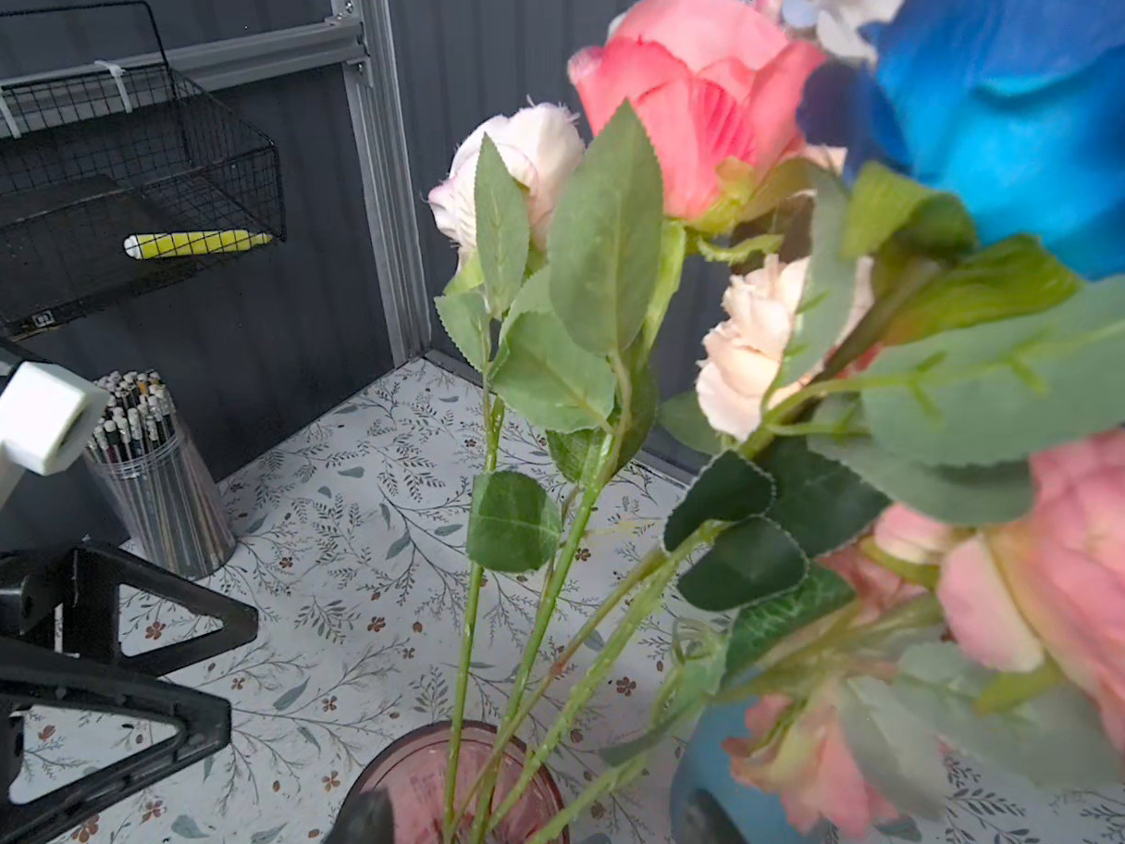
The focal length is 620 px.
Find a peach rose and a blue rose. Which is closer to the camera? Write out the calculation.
Peach rose: pixel (700, 61), depth: about 18.1 cm
Blue rose: pixel (1107, 73), depth: about 8.4 cm
Depths: 8.4 < 18.1
Answer: blue rose
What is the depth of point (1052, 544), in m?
0.109
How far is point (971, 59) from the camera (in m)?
0.093
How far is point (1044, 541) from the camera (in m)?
0.109
